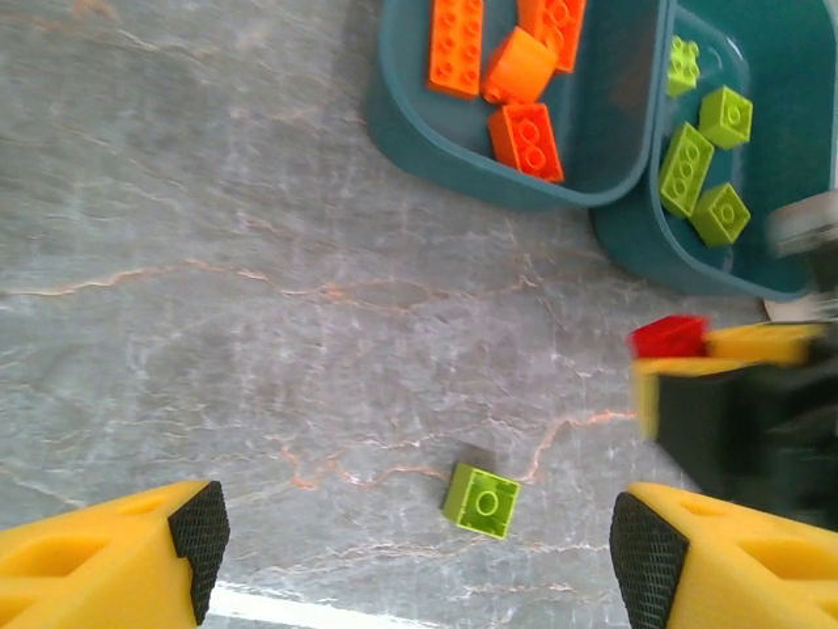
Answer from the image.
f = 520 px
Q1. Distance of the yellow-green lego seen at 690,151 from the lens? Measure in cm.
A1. 38.1cm.

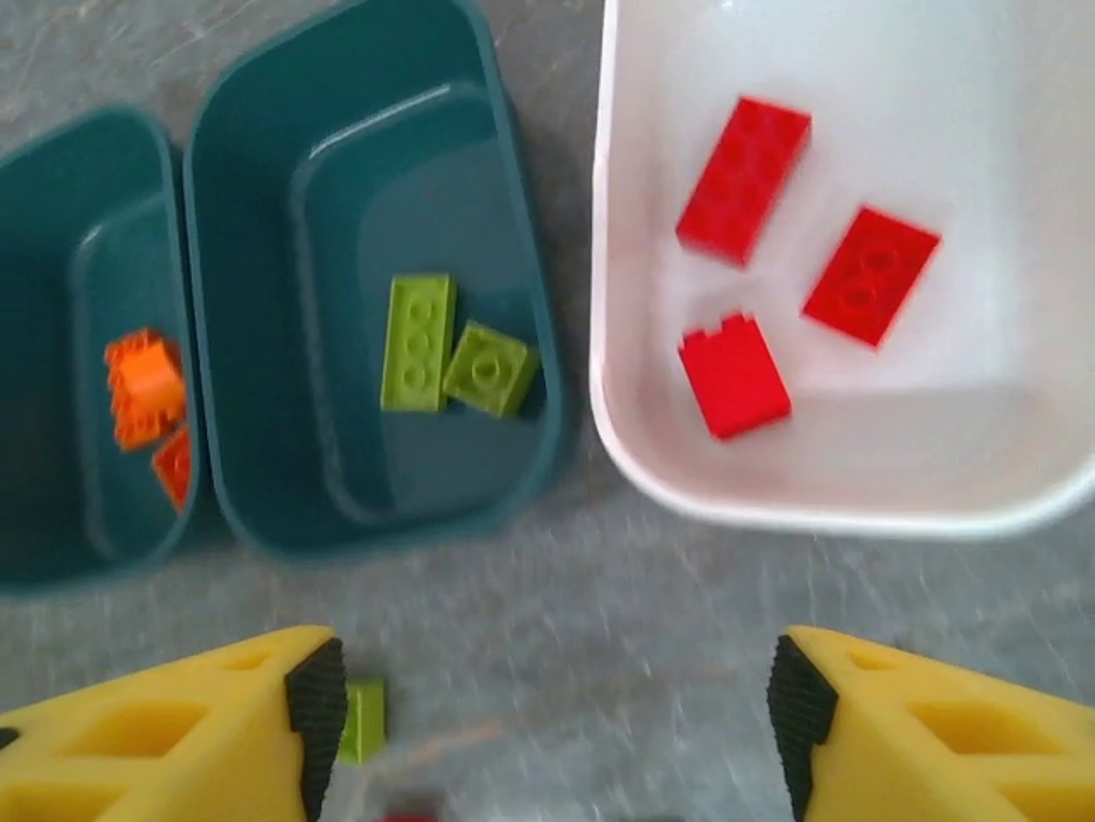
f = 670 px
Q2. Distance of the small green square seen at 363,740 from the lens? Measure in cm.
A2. 30.1cm.

